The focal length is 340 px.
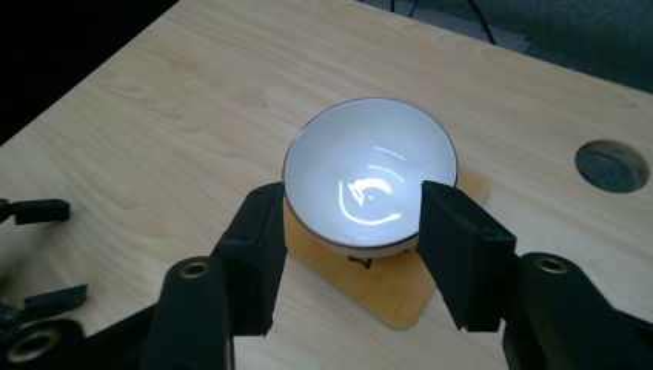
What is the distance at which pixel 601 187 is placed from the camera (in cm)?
25.9

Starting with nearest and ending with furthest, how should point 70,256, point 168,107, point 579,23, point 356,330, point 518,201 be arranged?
1. point 356,330
2. point 518,201
3. point 70,256
4. point 168,107
5. point 579,23

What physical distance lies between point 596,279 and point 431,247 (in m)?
0.215

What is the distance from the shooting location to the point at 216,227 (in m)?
0.300

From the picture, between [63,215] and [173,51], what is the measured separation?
231 millimetres

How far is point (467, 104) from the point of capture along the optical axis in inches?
12.27

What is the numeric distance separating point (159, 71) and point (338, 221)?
0.326m

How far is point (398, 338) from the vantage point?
236 mm

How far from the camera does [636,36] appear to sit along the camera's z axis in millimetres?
1084

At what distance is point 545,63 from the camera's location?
31.7 cm

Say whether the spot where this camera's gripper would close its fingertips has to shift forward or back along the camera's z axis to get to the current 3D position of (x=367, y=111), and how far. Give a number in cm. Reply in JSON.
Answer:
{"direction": "forward", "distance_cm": 13.6}

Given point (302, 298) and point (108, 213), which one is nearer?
point (302, 298)

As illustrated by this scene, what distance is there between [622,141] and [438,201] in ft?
0.924

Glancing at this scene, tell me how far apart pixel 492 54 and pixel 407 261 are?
9.05 inches

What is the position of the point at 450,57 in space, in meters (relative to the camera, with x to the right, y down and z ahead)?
(0.127, -0.130, 0.341)

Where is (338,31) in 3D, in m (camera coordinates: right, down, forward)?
(0.014, -0.178, 0.388)

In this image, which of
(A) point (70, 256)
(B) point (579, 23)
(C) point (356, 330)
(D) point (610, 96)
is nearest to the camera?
(C) point (356, 330)

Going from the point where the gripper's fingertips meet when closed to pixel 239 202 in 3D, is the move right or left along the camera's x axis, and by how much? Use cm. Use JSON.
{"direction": "left", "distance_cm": 8.8}

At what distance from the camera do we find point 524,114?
11.66 inches

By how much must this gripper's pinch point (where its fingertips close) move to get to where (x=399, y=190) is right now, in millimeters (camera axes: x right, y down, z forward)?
(43, -3, 121)

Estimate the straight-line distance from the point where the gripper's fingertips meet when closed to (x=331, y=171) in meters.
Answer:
0.133

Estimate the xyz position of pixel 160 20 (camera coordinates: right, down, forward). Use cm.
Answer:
(-22.7, -22.5, 45.7)

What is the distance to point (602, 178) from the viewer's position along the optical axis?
0.273m

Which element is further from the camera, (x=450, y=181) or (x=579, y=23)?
(x=579, y=23)

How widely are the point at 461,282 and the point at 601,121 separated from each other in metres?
0.296

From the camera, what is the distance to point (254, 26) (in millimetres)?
418
